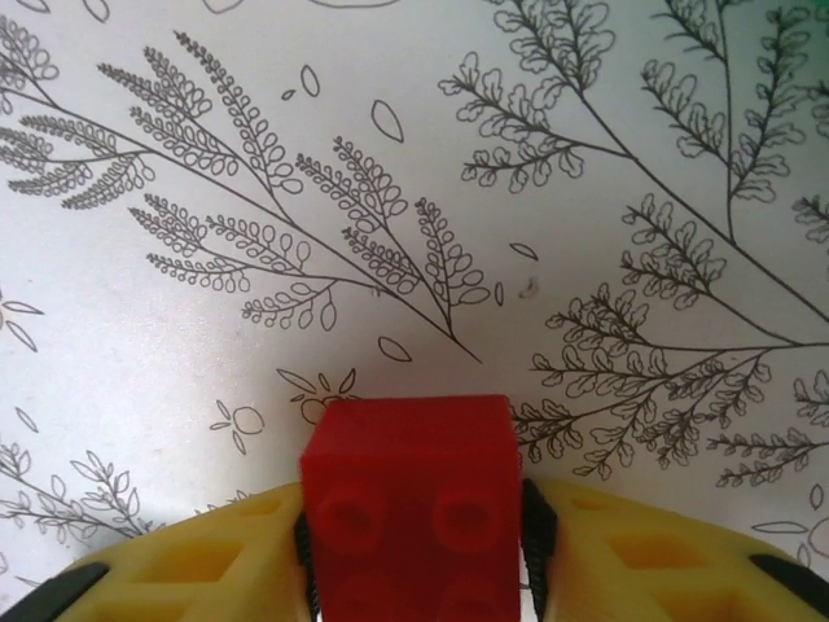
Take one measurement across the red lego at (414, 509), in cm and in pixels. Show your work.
Real size ≈ 3.2 cm
Endpoints: (306, 509), (520, 509)
Size in pixels = 520 − 306 = 214 px
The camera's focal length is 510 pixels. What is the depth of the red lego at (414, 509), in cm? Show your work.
Distance = focal length × real size / size in pixels = 510 × 3.2 / 214 = 7.6 cm
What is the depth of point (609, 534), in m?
0.069
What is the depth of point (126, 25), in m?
0.076
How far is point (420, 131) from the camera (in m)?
0.077
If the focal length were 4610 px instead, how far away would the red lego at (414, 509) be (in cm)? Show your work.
Distance = focal length × real size / size in pixels = 4610 × 3.2 / 214 = 68.9 cm
